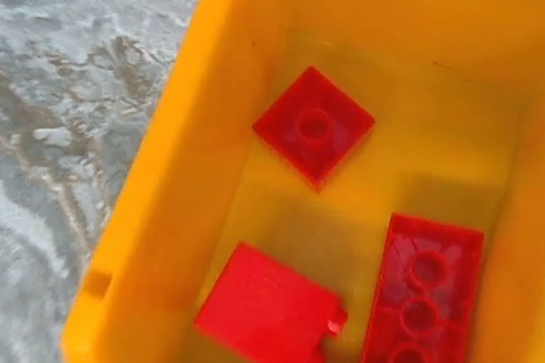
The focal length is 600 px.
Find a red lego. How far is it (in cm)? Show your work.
Location: (265, 313)
Opposite edges: (214, 284), (318, 342)
Apparent span = √((318 − 214)² + (342 − 284)²) = 119 px
Actual span ≈ 3.8 cm
Distance from the camera = focal length × actual span ÷ apparent span = 600 × 3.8 ÷ 119 = 19.2 cm
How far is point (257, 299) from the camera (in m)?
0.19
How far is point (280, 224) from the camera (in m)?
0.23
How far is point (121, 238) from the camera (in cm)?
15.6
